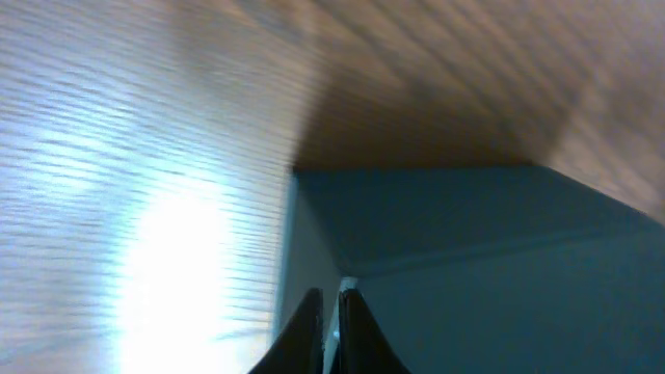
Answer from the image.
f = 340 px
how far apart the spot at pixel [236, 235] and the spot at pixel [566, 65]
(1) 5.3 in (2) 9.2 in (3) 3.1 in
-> (2)
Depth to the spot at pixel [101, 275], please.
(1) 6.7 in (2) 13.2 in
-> (1)
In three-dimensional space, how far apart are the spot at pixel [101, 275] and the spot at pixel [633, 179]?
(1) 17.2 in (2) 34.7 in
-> (1)
